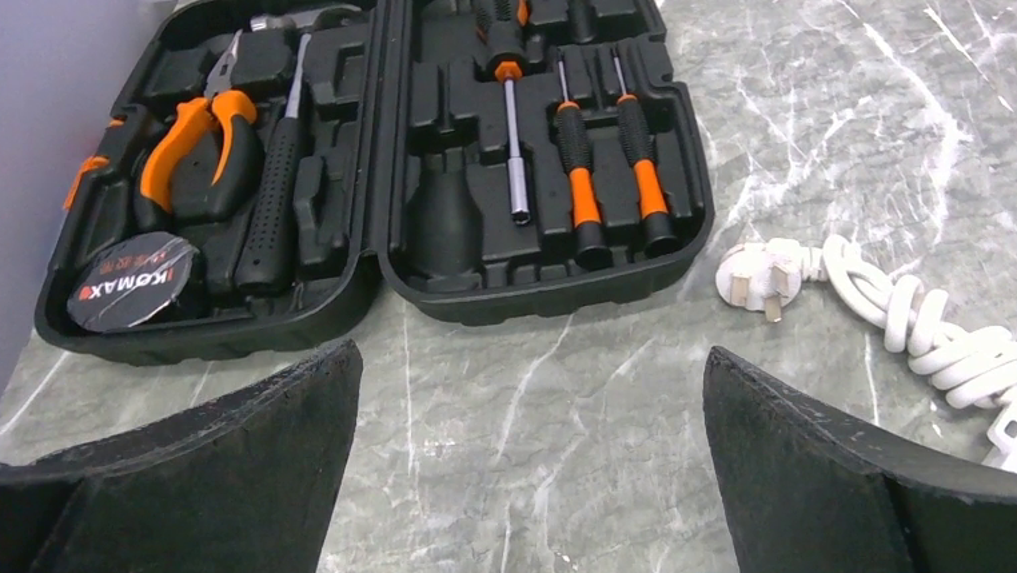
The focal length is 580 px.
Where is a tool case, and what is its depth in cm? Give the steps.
Location: (405, 223)
Opposite edges: (69, 195), (692, 112)
Apparent span = sqrt((692 - 69)**2 + (195 - 112)**2) = 629 px
Physical span ~ 30.3 cm
Distance from the camera = focal length * physical span / apparent span = 580 * 30.3 / 629 = 27.9 cm
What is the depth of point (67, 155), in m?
0.352
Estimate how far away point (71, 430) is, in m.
0.248
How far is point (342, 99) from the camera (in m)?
0.318
